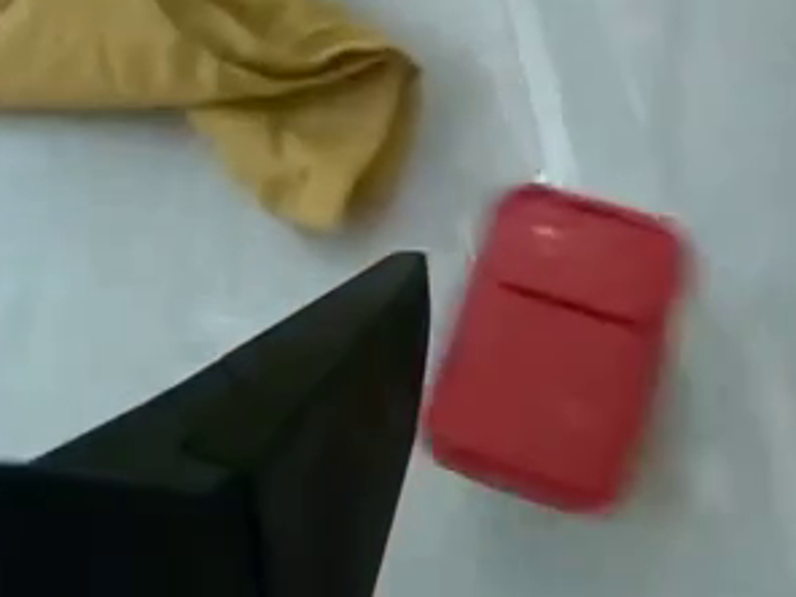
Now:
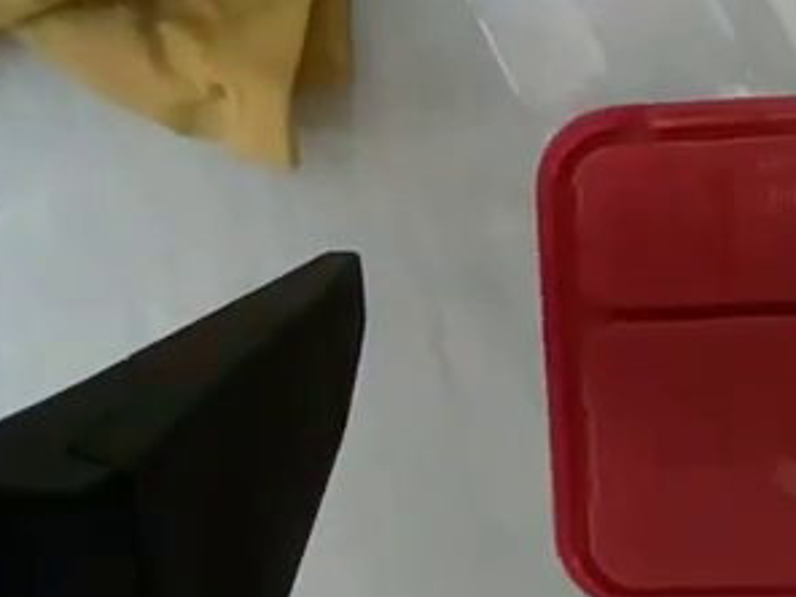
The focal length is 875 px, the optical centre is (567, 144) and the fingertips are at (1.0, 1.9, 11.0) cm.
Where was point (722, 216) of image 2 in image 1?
[579, 252]
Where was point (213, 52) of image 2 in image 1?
[312, 151]
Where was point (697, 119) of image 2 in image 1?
[582, 202]
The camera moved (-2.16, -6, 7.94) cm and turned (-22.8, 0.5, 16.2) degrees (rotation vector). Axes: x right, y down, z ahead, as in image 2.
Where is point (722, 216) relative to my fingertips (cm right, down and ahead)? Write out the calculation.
Match in image 1: (579, 252)
Lens distortion: small
Corrected for the turn = (579, 252) rotated by (22.8, -0.5, -16.2) degrees = (552, -105)
Disparity in y = -105 - 216 = -321 px
Pixels from centre = -105 - 144 = -249 px
Depth = (focal length * move down - pixels from centre * move ahead) / disparity = (875 * (-6) - (-249) * 7.94) / (-321) = (-5250 - (-1977.06)) / (-321) = -3272.94 / (-321) = 10.2 cm
Right of the camera = (x - centre x) * depth / focal length = (722 - 567) * 10.2 / 875 = 1.8 cm
Down from the camera = (y - centre y) * depth / focal length = (216 - 144) * 10.2 / 875 = 0.8 cm
Offset = (right, down, depth) - fingertips = (1.8, 0.8, 10.2) - (1.0, 1.9, 11.0) = (0.8, -1.1, -0.8) cm
Would closing now pinch that exact spot? maybe
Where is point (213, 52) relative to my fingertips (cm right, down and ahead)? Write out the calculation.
Match in image 1: (312, 151)
Lens distortion: small
Corrected for the turn = (312, 151) rotated by (22.8, -0.5, -16.2) degrees = (249, -130)
Disparity in y = -130 - 52 = -182 px
Pixels from centre = -130 - 144 = -274 px
Depth = (focal length * move down - pixels from centre * move ahead) / disparity = (875 * (-6) - (-274) * 7.94) / (-182) = (-5250 - (-2175.56)) / (-182) = -3074.44 / (-182) = 16.9 cm
Right of the camera = (x - centre x) * depth / focal length = (213 - 567) * 16.9 / 875 = -6.8 cm
Down from the camera = (y - centre y) * depth / focal length = (52 - 144) * 16.9 / 875 = -1.8 cm
Offset = (right, down, depth) - fingertips = (-6.8, -1.8, 16.9) - (1.0, 1.9, 11.0) = (-7.8, -3.7, 5.9) cm
Would closing now pinch that exact spot? no
